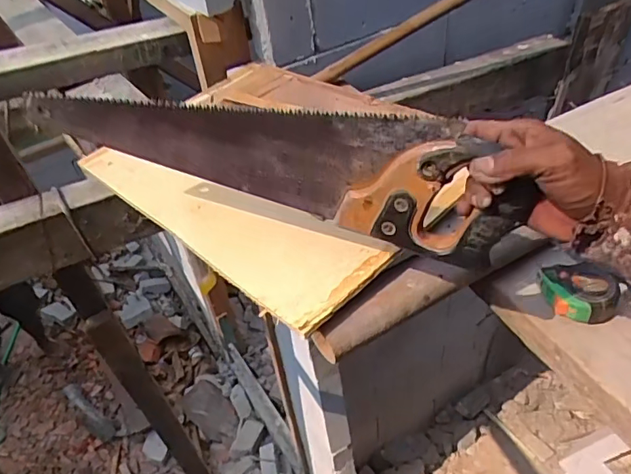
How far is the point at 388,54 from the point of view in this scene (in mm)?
1016

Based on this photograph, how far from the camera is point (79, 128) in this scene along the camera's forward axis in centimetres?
51.9

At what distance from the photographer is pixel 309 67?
3.384 feet

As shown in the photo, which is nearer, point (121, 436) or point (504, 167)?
point (504, 167)

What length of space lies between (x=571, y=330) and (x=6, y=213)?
854mm

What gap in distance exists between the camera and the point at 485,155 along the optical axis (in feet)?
1.180

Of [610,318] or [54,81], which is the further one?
[54,81]

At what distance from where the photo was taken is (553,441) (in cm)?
235.0

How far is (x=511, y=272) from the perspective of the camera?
628 millimetres

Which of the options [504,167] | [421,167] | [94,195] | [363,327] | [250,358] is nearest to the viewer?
[504,167]

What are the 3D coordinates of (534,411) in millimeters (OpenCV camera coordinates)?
(1045, 833, 2440)

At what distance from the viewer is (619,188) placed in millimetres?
344

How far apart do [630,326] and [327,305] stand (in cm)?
34.4

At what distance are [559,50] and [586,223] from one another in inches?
43.75

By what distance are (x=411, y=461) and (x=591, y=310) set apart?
1.937 meters

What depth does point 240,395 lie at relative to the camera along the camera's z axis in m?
2.688

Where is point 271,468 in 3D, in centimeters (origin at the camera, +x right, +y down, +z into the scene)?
(-21.1, 110.2, 244.2)

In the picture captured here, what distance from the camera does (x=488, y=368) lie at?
2453 mm

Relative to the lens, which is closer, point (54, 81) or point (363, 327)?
point (363, 327)

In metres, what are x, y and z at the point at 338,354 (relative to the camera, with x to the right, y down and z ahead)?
(0.023, 0.119, 0.517)

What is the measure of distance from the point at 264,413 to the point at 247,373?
0.733 ft

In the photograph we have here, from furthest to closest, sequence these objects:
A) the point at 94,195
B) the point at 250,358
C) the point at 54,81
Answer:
1. the point at 250,358
2. the point at 54,81
3. the point at 94,195

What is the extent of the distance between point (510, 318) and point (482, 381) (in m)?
1.988
